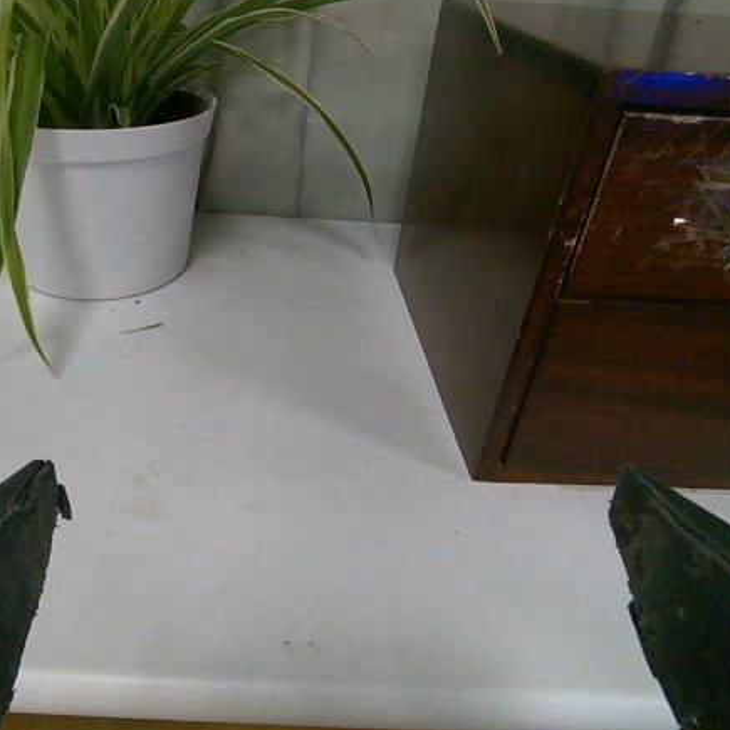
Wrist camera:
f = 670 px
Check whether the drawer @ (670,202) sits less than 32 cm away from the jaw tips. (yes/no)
Yes.
